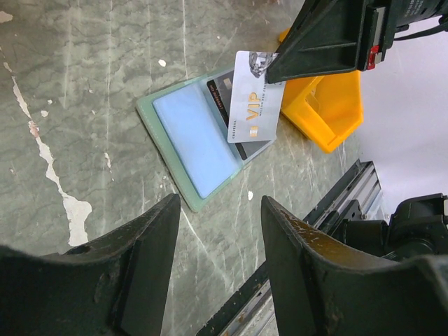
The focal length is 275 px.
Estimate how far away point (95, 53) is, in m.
0.200
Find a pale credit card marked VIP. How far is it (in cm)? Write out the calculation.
Position in the image: (253, 106)
Opposite edges: (253, 141), (261, 53)
Size in the image = √((261 - 253)² + (141 - 53)²) = 88 px
Real size ≈ 8.4 cm
Depth = focal length × real size / size in the image = 275 × 8.4 / 88 = 26.2 cm
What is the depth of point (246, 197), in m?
0.296
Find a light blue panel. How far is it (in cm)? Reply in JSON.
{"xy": [193, 136], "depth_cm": 24.2}
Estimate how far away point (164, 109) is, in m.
0.223
